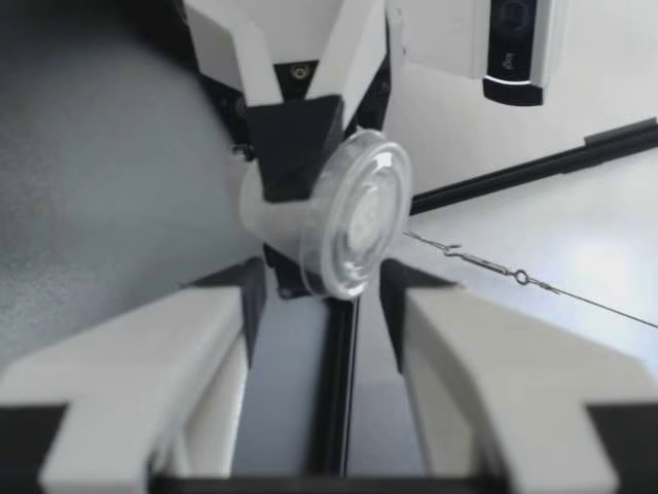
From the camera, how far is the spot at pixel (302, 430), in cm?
I'd say 54 centimetres.

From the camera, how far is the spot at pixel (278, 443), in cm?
I'd say 50 centimetres.

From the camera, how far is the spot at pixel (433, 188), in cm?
I'd say 73 centimetres.

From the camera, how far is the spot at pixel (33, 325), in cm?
I'd say 32 centimetres.

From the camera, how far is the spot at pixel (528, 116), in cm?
I'd say 72 centimetres.

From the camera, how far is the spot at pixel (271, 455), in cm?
I'd say 49 centimetres.

